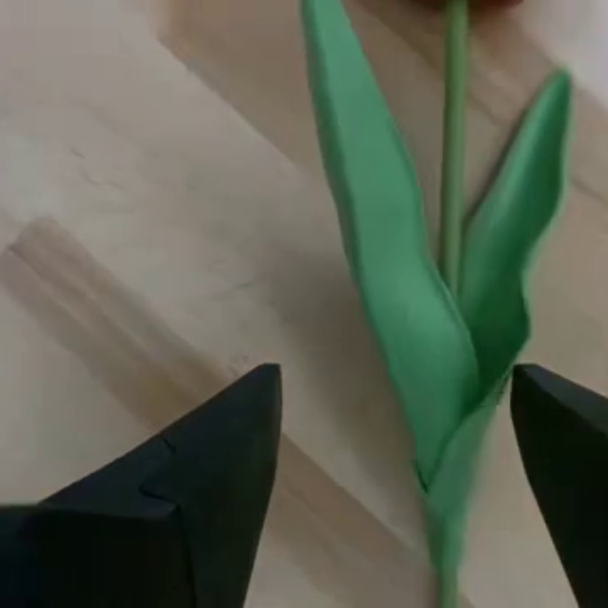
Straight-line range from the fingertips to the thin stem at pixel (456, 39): 8 cm.
